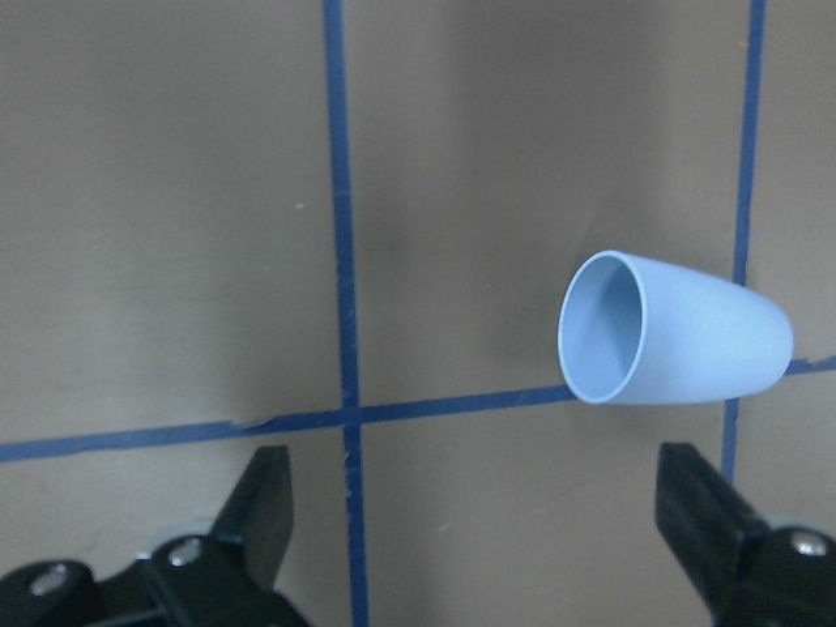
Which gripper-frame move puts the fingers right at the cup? Head 89 millimeters to the right, 4 millimeters up and 126 millimeters forward.
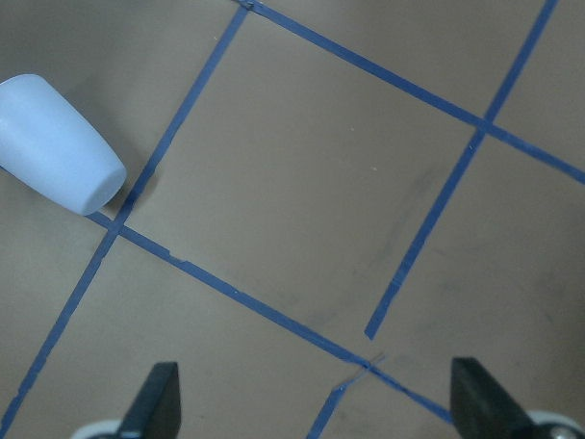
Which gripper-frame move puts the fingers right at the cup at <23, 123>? Head 208 millimeters to the left, 104 millimeters up and 187 millimeters forward.
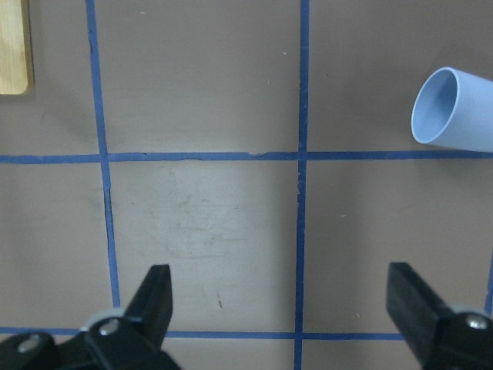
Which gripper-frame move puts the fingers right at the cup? Head 180 millimeters to the right, 59 millimeters up and 250 millimeters forward.
